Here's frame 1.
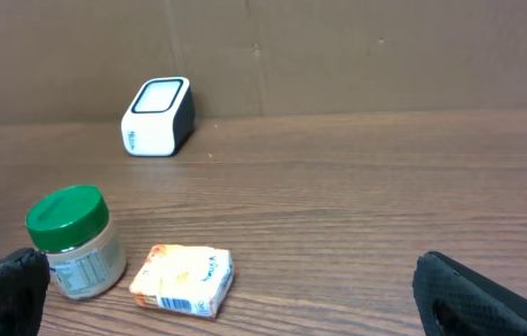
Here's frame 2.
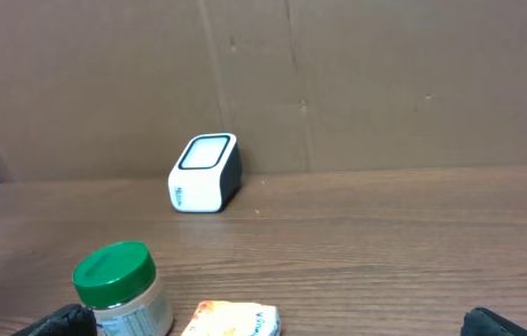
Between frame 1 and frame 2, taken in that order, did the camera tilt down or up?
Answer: Up.
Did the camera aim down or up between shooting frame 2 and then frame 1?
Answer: Down.
